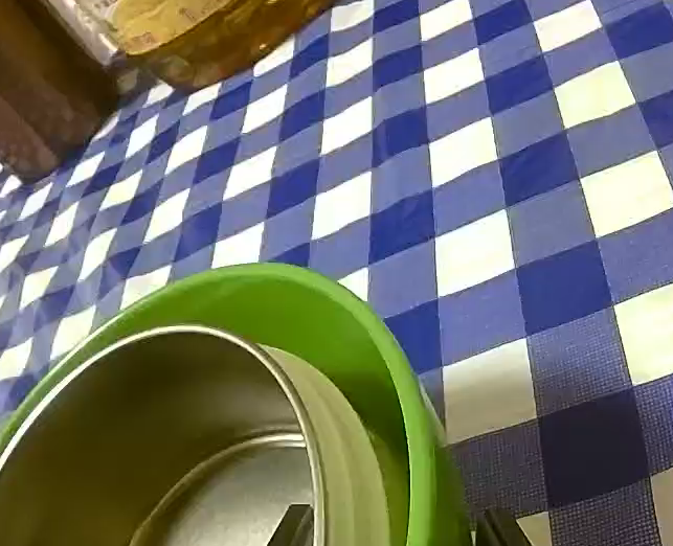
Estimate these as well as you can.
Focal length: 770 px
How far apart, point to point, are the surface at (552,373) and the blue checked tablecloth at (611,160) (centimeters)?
8.2 centimeters
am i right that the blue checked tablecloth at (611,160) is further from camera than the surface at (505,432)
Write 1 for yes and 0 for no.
1
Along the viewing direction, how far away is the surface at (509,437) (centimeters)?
20.3 centimeters
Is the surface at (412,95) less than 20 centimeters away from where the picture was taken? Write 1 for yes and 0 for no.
0
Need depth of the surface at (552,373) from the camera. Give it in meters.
0.208 meters
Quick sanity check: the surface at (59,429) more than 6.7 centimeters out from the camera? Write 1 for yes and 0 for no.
1
